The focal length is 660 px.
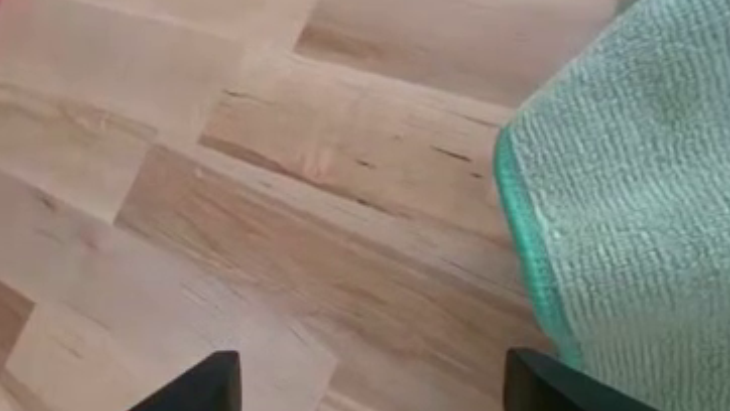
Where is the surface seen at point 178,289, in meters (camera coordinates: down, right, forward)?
(0.032, -0.071, 0.241)

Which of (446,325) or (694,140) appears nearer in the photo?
(694,140)

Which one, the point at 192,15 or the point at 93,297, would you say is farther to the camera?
the point at 192,15

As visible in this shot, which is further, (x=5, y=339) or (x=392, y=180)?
(x=5, y=339)

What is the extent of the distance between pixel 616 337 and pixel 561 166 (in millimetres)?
42

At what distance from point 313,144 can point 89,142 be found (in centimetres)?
11.3

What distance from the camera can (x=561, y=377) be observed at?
93 mm

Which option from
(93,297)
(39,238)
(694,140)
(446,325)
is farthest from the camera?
(39,238)

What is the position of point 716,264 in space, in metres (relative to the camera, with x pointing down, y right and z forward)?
(0.013, 0.073, 0.141)

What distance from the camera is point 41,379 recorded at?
0.820ft

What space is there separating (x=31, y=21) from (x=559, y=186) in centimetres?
29.2

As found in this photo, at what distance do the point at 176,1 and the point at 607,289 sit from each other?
0.757ft

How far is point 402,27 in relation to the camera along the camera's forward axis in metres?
0.246

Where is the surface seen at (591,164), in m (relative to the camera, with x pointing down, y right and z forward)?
(-0.009, 0.053, 0.161)

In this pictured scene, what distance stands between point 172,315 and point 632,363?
0.157 m

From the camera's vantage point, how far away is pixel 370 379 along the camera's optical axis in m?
0.203

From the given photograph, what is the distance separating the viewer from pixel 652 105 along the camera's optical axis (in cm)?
15.7

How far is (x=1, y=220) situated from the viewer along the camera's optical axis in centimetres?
29.0

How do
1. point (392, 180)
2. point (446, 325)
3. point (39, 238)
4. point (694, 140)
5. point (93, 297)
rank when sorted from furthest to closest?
1. point (39, 238)
2. point (93, 297)
3. point (392, 180)
4. point (446, 325)
5. point (694, 140)

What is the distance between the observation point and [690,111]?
0.510 ft

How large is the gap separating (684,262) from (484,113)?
9.4cm

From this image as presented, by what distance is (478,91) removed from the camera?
225 mm

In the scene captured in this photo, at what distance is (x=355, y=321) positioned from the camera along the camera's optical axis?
0.212 m
